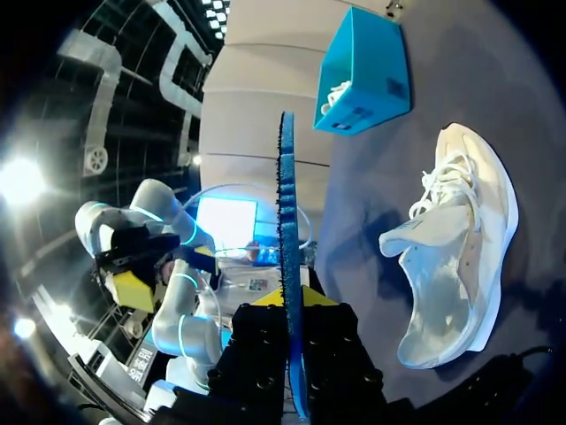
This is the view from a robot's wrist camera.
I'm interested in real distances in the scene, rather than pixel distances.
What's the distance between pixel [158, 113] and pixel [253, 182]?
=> Roughly 461.8 cm.
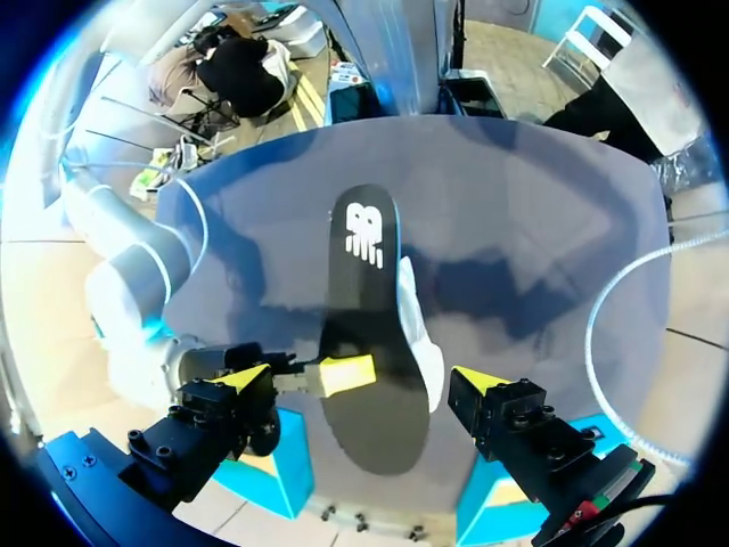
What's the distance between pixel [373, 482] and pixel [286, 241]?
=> Roughly 61.6 cm.
